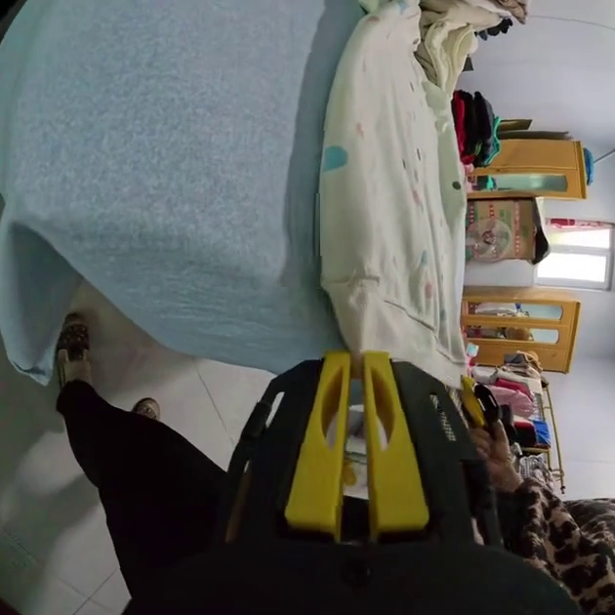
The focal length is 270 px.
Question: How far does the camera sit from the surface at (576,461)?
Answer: 1.49 m

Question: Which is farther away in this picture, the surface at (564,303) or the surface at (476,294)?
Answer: The surface at (476,294)

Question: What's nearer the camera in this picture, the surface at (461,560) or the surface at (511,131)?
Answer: The surface at (461,560)

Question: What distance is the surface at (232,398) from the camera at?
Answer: 1.22 m

